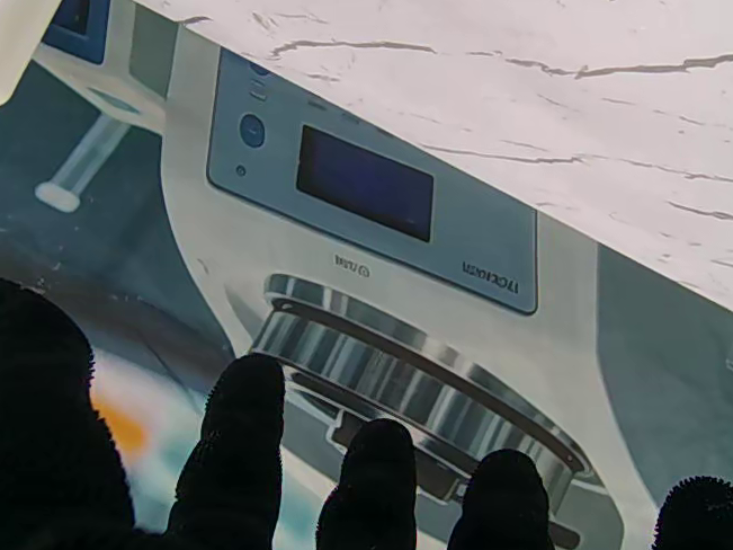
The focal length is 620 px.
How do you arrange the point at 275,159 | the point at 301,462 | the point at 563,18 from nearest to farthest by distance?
the point at 563,18, the point at 301,462, the point at 275,159

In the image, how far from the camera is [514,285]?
1.793 feet

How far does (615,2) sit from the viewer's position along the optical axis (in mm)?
159

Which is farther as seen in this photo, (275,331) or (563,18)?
(275,331)

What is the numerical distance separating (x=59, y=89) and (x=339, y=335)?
330 millimetres

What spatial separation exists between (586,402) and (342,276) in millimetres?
237

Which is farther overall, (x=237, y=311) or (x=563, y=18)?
(x=237, y=311)

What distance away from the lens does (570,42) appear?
0.185 metres

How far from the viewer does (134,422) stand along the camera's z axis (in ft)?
1.650

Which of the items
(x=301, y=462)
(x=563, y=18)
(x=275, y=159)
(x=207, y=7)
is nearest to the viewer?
(x=563, y=18)

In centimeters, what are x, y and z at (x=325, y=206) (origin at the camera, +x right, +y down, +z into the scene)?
(-3.6, -6.0, 54.6)

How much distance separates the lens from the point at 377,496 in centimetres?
13.8

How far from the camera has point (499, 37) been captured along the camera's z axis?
20.2 centimetres

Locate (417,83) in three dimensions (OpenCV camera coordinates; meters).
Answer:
(0.022, -0.083, 0.268)

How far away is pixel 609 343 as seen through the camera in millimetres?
542

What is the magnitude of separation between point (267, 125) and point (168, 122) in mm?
87

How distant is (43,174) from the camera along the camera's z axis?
52.5 centimetres

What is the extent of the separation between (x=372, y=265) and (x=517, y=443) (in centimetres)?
19.7

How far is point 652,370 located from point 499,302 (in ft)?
0.474

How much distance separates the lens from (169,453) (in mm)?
502

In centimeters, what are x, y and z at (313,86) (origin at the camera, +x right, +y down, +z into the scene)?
(-2.9, -10.3, 33.7)

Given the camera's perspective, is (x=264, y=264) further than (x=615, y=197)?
Yes

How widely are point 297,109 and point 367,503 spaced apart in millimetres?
472
